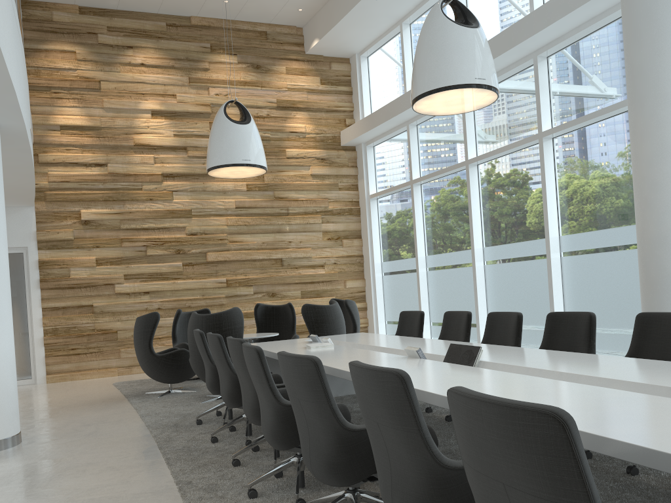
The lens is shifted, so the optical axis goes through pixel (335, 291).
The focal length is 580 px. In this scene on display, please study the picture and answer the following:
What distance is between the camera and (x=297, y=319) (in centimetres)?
1169

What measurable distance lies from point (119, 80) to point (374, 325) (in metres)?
6.73

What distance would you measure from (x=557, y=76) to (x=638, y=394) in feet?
20.8

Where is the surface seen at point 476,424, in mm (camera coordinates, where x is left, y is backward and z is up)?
(-367, -1518, -348)

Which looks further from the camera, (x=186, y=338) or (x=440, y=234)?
(x=440, y=234)

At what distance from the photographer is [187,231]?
36.1ft

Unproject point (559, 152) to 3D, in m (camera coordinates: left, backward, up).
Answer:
(-2.97, -7.70, 1.85)

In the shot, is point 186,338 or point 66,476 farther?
point 186,338

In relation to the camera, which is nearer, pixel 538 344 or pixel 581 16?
pixel 581 16

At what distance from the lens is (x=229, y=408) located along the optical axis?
19.5 ft

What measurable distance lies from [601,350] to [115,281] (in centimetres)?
806

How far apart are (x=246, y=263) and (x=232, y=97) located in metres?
3.24

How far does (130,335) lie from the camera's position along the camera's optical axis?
34.9 feet

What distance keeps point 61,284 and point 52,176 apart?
1904 mm

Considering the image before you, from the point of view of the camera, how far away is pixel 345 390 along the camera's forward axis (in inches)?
273

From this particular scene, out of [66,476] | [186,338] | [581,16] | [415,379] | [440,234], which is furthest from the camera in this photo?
[440,234]

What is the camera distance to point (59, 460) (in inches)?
192

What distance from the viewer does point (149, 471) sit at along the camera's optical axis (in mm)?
4397

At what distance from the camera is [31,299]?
10095 millimetres

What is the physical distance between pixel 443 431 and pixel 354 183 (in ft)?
26.5

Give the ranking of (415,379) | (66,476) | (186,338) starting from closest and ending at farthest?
1. (415,379)
2. (66,476)
3. (186,338)

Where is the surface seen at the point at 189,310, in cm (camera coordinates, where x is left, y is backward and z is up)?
(277, -1099, -35)

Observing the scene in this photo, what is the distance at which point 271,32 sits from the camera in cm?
1165
